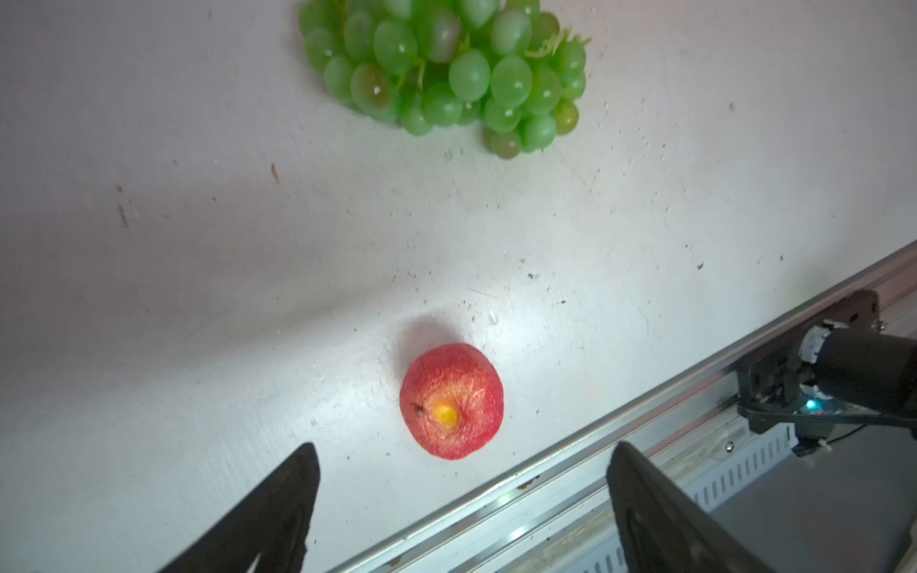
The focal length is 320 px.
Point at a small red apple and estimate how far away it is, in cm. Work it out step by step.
Pixel: (450, 387)
Edge pixels: (406, 423), (499, 377)
Apparent size = sqrt((499 - 406)^2 + (423 - 377)^2) = 104 px
True size: about 5.2 cm
Distance from the camera = focal length * true size / apparent size = 320 * 5.2 / 104 = 16.0 cm
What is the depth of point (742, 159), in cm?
27.0
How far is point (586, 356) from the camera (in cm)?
24.0
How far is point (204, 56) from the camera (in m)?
0.155
